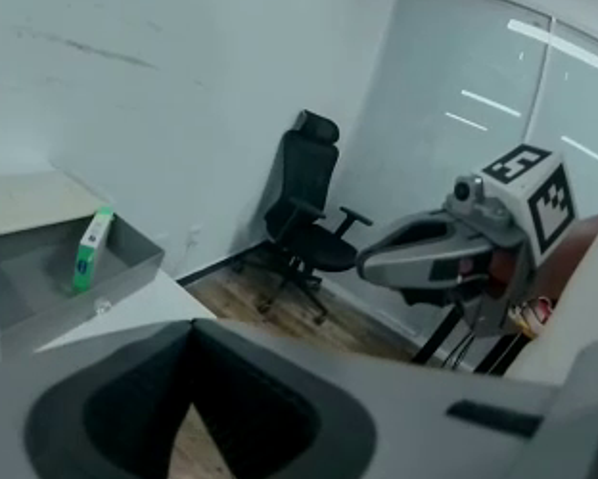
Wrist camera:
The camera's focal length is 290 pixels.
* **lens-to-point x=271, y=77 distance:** 46.3 inches
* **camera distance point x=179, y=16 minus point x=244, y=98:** -18.9 inches
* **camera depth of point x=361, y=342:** 74.4 inches
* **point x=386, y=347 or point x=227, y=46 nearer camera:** point x=227, y=46
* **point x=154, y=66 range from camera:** 24.4 inches
